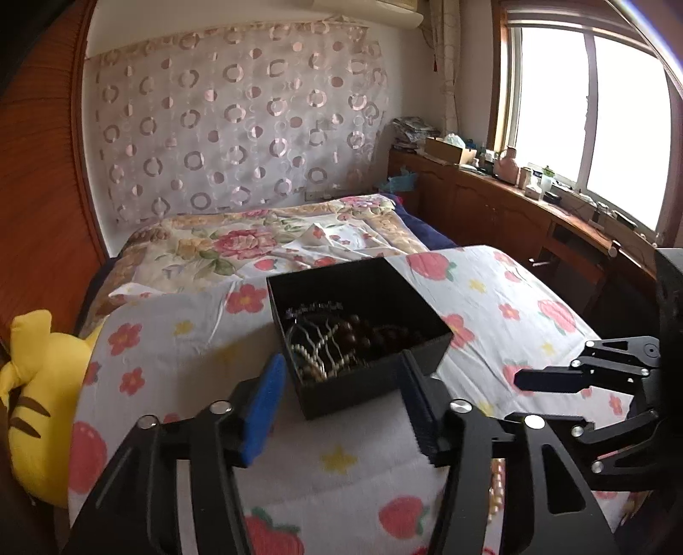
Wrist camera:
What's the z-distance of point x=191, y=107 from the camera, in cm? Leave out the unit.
125.9

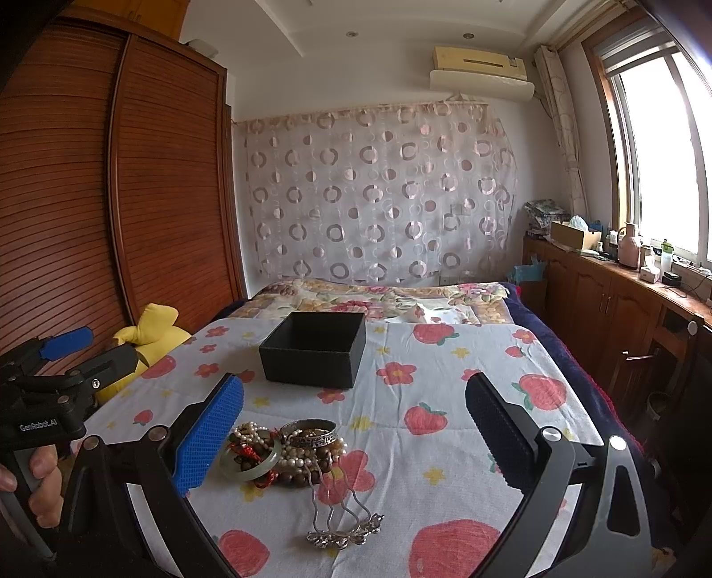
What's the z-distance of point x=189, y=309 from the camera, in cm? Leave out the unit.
106.7

